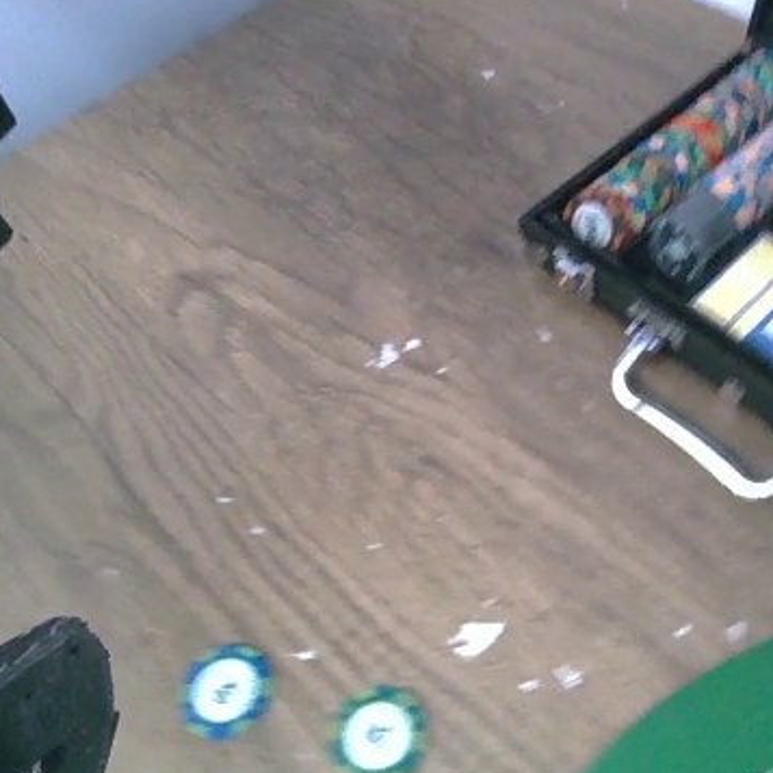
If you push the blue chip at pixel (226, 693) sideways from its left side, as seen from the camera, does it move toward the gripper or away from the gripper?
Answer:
toward the gripper
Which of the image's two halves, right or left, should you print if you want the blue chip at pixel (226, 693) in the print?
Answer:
left
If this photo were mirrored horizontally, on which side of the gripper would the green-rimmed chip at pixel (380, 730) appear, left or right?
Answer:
right
